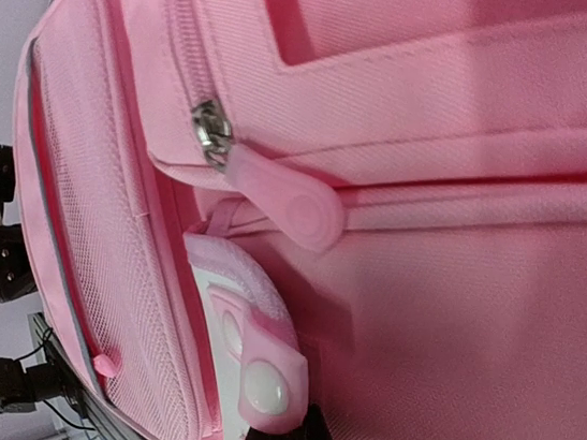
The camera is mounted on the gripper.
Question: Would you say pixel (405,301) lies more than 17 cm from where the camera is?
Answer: no

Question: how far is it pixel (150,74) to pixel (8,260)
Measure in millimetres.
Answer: 276 mm

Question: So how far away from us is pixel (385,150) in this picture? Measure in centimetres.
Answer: 6.5 cm

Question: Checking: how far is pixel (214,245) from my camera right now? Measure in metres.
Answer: 0.091 m

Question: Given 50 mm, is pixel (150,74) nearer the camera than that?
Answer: no

